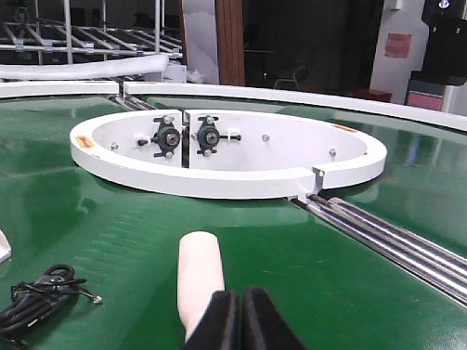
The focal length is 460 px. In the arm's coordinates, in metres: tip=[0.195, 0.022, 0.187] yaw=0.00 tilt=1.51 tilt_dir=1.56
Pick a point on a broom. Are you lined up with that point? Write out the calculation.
Broom: at (200, 269)
Where the gripper would land if lowered straight down: below the image
Gap right in the image ≈ -0.018 m
Gap up in the image ≈ 0.241 m
Image right, in the arm's axes = (cos(yaw), sin(yaw)) = (cos(0.00), sin(0.00)) = (1.000, 0.000)
Image up, in the arm's axes = (-sin(yaw), cos(yaw)) = (0.000, 1.000)
Move = gap right × image right + gap up × image up = -0.018 × (1.000, 0.000) + 0.241 × (0.000, 1.000) = (-0.018, 0.241) m
New position = tip + move = (0.195, 0.022) + (-0.018, 0.241) = (0.177, 0.263) m
Distance to move = √((-0.018)² + 0.241²) = 0.242 m
Lined up (within 0.02 m)? 0.242 ≥ 0.02, so no
